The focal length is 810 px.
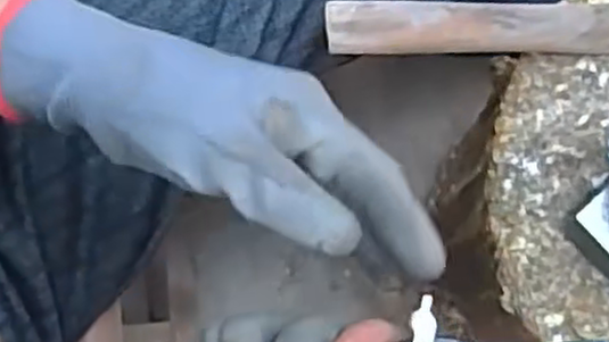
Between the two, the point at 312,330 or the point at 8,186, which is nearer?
the point at 312,330

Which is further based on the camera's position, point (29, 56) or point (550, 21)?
point (550, 21)

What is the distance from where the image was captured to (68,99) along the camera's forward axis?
0.304m

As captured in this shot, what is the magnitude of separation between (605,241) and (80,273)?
10.98 inches

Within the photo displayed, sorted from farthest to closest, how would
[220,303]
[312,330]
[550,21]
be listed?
[220,303]
[550,21]
[312,330]

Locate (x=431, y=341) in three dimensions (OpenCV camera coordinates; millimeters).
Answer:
(45, 60, 283)

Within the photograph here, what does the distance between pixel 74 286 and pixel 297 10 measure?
0.201 m

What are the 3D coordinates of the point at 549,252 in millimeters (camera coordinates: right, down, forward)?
(128, 43, 419)

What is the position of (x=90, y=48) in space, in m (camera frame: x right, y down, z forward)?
(-0.078, -0.045, 0.301)

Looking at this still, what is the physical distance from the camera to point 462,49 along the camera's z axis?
43.3cm

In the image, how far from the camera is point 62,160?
45.1 cm

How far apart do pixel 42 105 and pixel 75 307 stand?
0.184m

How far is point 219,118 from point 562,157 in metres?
0.217

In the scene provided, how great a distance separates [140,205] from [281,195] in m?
0.208

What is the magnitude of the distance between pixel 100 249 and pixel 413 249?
219 millimetres

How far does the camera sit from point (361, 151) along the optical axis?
302 mm

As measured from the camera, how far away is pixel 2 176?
0.434m

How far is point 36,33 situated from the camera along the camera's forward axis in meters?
0.304

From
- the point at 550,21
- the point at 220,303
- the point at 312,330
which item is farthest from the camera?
the point at 220,303

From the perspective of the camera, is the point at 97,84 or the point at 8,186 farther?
the point at 8,186

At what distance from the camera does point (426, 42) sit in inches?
16.95

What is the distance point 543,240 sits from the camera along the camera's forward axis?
421 millimetres

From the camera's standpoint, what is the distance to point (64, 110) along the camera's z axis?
0.309 m
